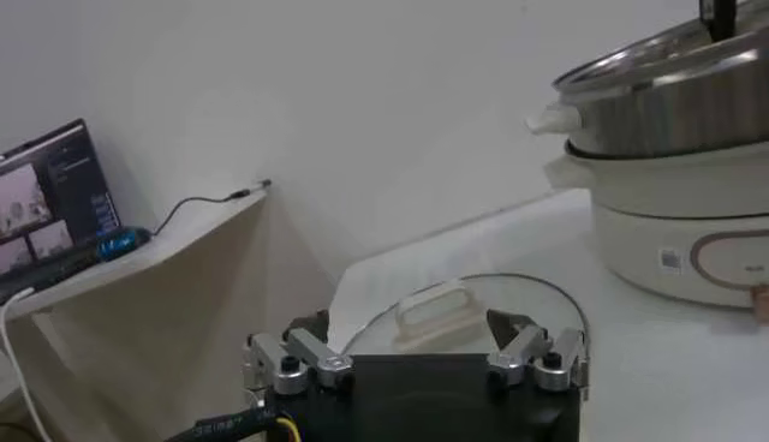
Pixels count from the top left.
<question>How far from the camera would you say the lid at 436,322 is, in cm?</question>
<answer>Around 43.2 cm.</answer>
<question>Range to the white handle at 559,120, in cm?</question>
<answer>Around 38.4 cm.</answer>
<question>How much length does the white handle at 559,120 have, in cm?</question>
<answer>Around 5.2 cm.</answer>
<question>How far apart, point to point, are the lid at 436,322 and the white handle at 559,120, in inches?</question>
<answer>Around 9.5 in.</answer>
